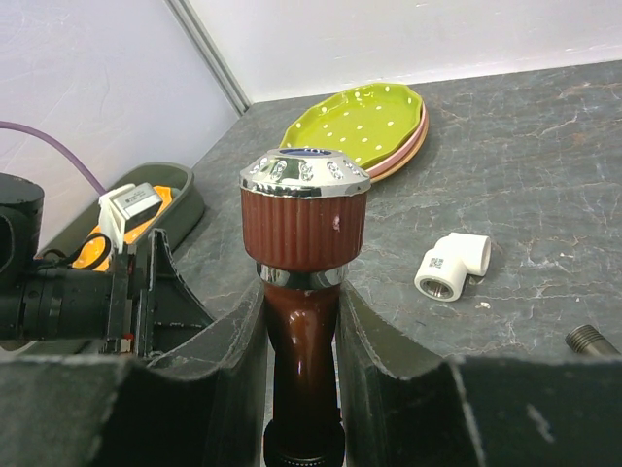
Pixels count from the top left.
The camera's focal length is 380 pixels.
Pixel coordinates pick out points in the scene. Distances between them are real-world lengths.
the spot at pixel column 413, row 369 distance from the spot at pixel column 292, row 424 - 61 mm.
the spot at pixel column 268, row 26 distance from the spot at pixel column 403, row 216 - 493 mm.
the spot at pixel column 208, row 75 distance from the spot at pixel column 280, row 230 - 842 mm.
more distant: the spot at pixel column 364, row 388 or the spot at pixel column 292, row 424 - The spot at pixel column 292, row 424.
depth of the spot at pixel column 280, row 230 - 102 mm.
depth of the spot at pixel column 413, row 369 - 68 mm.
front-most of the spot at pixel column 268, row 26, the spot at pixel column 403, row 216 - The spot at pixel column 403, row 216.
